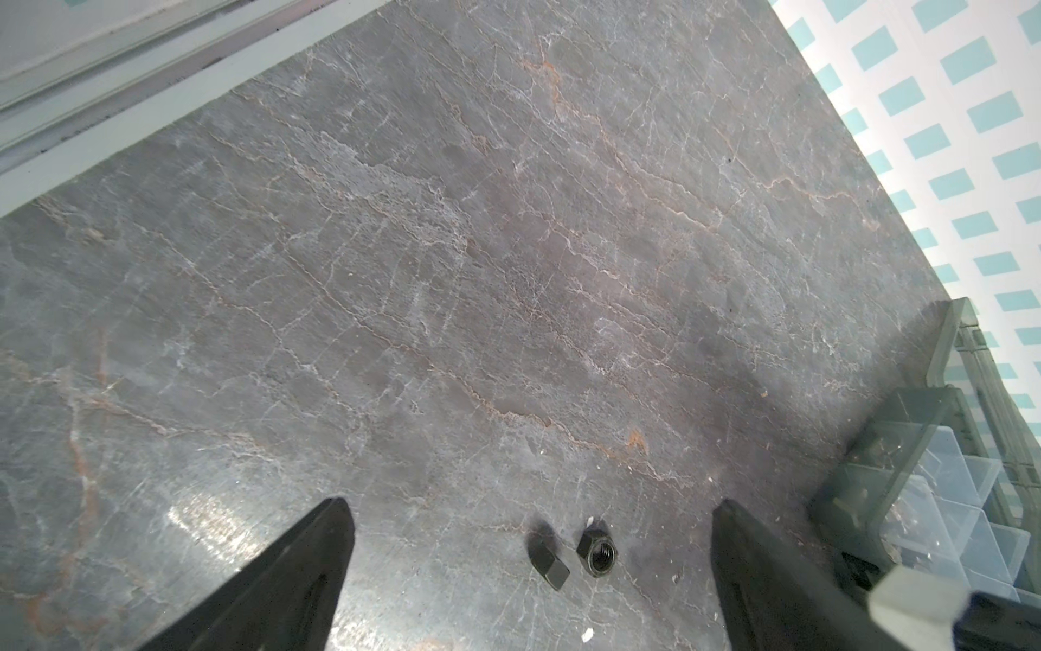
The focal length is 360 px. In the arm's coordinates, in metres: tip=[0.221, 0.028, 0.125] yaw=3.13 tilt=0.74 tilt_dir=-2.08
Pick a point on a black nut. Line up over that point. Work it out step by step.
Black nut: pixel (598, 552)
Spot straight below the gripper: (438, 448)
Error right in the picture ≈ 0.100 m
Error up in the picture ≈ -0.064 m
Picture right, in the arm's axes = (cos(yaw), sin(yaw)) = (cos(3.13), sin(3.13)) = (-1.000, 0.012)
Picture up, in the arm's axes = (-sin(yaw), cos(yaw)) = (-0.012, -1.000)
Move = error right * picture right + error up * picture up = 0.100 * (-1.000, 0.012) + (-0.064) * (-0.012, -1.000) = (-0.099, 0.065) m
Goal = tip + move = (0.221, 0.028) + (-0.099, 0.065) = (0.122, 0.093) m
Length of the move = sqrt((-0.099)^2 + 0.065^2) = 0.118 m
Lined up to begin with (within 0.02 m)? 0.118 >= 0.02, so no
